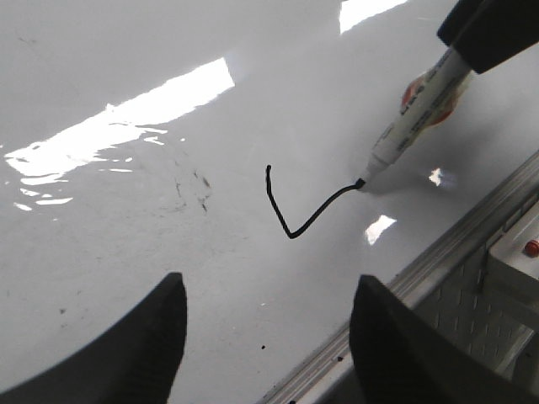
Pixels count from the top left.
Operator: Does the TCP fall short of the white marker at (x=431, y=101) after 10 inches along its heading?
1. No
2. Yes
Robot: 1.
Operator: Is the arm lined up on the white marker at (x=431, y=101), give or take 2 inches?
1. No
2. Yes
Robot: 1.
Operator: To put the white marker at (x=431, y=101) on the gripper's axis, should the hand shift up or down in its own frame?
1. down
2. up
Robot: 2.
